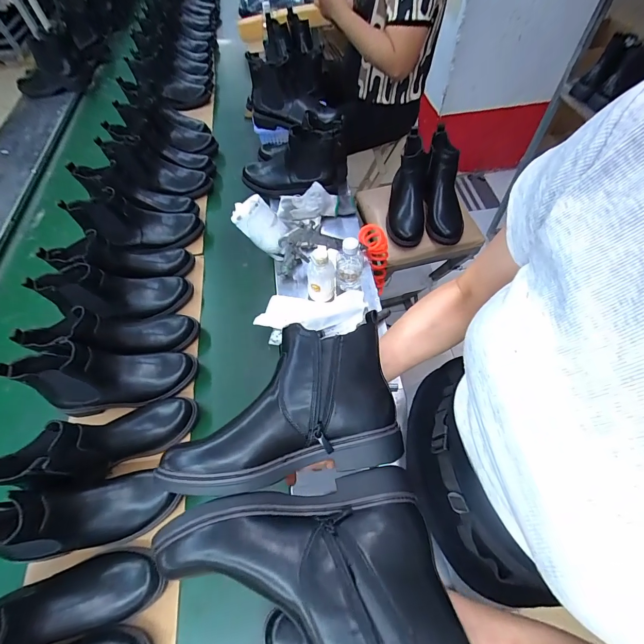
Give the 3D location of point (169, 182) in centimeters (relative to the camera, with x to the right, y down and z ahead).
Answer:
(-45.1, -41.4, 98.5)

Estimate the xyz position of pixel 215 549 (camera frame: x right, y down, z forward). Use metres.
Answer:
(-0.098, 0.209, 0.306)

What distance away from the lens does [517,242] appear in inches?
11.53

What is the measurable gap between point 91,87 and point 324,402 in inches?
73.91

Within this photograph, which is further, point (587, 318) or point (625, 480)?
point (587, 318)

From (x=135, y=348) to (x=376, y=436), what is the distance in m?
0.56

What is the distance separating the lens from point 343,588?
286mm

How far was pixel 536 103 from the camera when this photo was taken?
1912 mm

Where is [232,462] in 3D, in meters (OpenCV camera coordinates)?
(-0.093, 0.145, 0.342)

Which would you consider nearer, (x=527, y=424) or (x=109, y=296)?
(x=527, y=424)

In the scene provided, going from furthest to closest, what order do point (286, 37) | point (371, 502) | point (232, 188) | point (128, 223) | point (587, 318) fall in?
point (286, 37) > point (232, 188) > point (128, 223) > point (371, 502) > point (587, 318)

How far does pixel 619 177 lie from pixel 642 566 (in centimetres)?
21.0

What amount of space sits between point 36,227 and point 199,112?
69.8cm

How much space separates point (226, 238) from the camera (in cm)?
94.6

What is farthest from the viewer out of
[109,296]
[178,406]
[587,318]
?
[109,296]

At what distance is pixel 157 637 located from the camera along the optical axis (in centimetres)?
50.0

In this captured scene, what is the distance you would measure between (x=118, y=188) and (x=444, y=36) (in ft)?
5.24

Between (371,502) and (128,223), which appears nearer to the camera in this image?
(371,502)

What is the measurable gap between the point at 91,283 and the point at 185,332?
0.683 feet

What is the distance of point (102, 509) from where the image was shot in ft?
1.72

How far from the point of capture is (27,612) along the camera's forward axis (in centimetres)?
44.1

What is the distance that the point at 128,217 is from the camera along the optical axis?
2.698 ft

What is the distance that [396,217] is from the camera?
88.3cm
